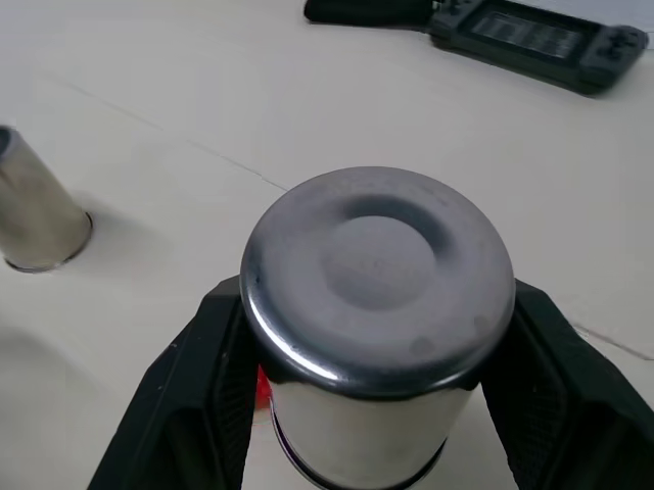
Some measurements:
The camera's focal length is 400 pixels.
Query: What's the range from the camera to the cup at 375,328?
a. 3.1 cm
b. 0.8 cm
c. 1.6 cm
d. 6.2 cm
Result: d
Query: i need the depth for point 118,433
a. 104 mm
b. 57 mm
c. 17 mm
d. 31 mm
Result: b
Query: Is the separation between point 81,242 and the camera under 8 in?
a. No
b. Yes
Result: a
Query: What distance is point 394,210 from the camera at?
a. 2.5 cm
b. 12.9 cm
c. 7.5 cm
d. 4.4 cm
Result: c
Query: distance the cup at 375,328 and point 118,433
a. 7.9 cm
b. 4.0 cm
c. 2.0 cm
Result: b
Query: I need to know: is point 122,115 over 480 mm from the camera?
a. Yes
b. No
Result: b
